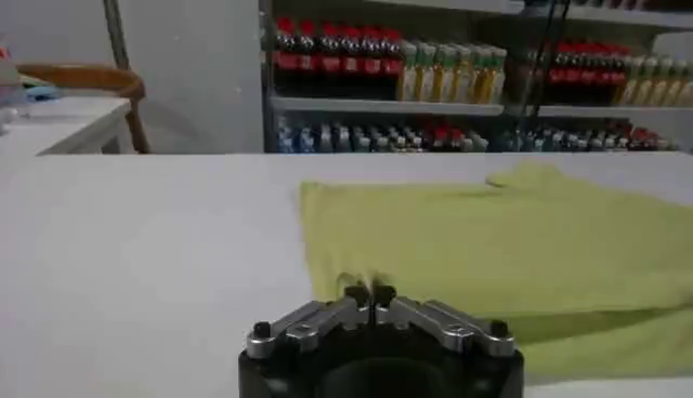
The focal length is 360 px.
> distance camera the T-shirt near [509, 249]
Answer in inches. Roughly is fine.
15 in.
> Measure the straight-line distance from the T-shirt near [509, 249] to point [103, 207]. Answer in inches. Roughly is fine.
17 in.
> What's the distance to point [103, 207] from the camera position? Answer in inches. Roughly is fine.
16 in.
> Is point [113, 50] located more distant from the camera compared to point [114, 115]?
Yes.
